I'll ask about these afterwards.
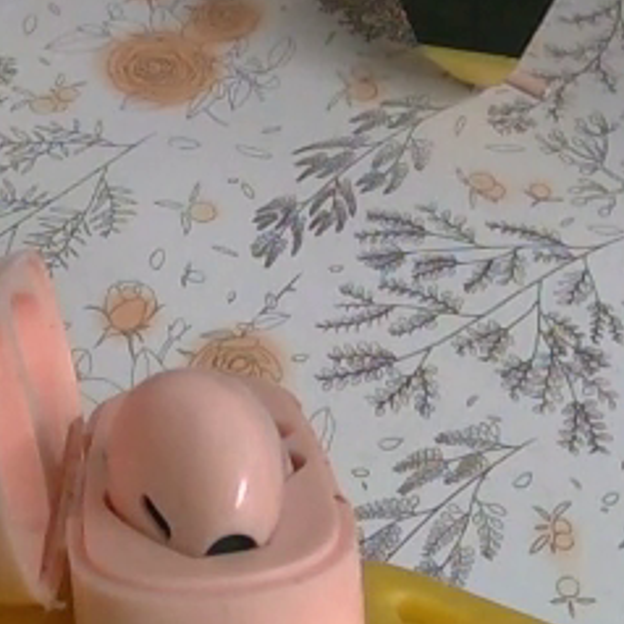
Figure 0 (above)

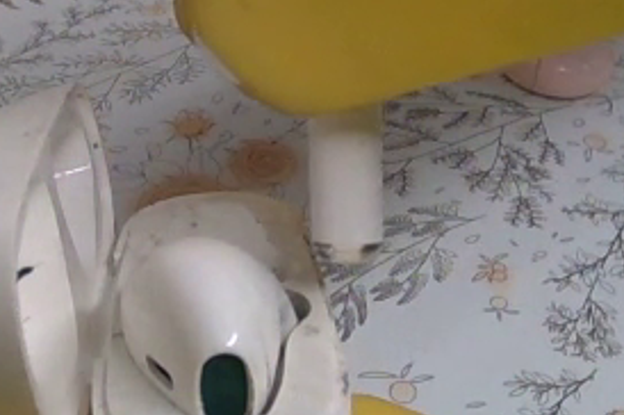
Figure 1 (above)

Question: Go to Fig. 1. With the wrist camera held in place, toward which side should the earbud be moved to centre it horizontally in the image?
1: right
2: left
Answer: 1

